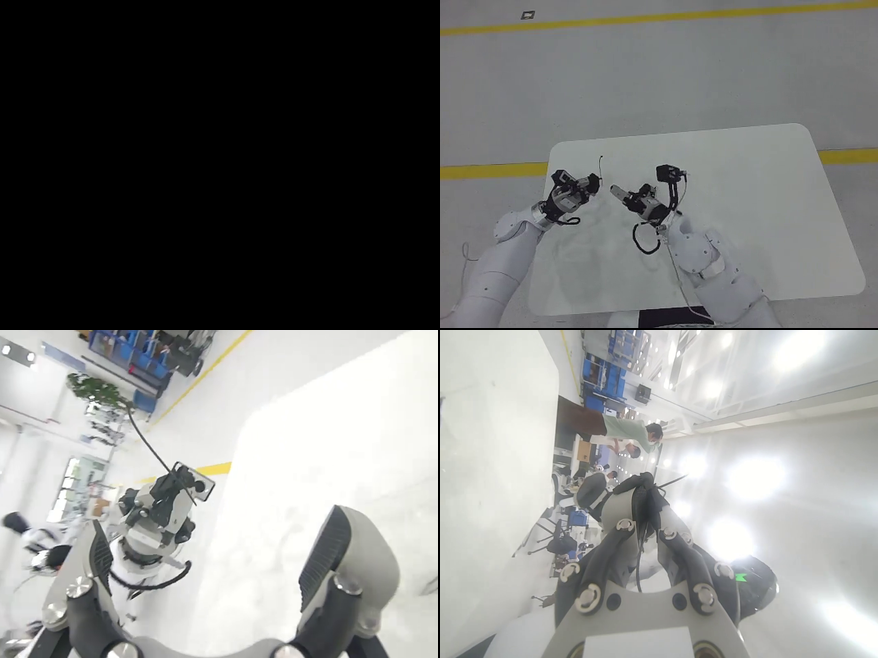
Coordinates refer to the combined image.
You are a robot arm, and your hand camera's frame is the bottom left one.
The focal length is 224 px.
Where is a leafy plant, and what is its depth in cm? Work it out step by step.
Position in the image: (98, 391)
Opposite edges: (93, 402), (100, 379)
Size in the image = √((100 − 93)² + (402 − 379)²) = 24 px
Physical size ≈ 56.5 cm
Depth = focal length × physical size / size in the image = 224 × 56.5 / 24 = 527.3 cm
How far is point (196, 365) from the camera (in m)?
3.454
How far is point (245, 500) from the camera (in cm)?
45.6
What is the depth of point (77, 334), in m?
4.258
